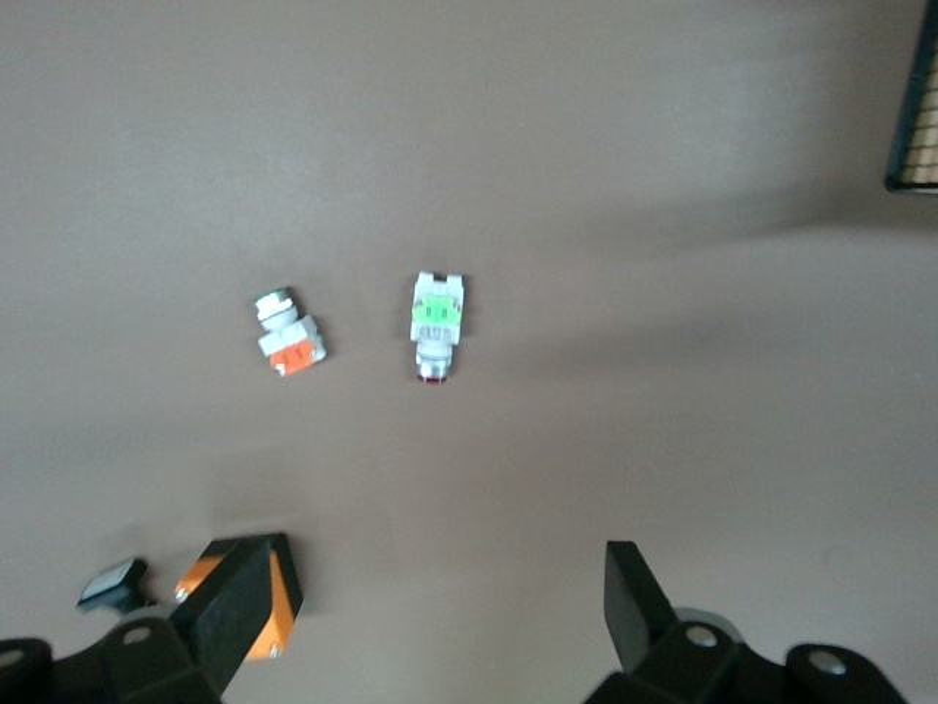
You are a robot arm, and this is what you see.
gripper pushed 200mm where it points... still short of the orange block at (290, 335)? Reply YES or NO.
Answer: YES
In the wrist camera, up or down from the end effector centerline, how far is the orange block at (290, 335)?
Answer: That's 56mm up, gripper frame.
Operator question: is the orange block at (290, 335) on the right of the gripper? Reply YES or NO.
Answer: NO
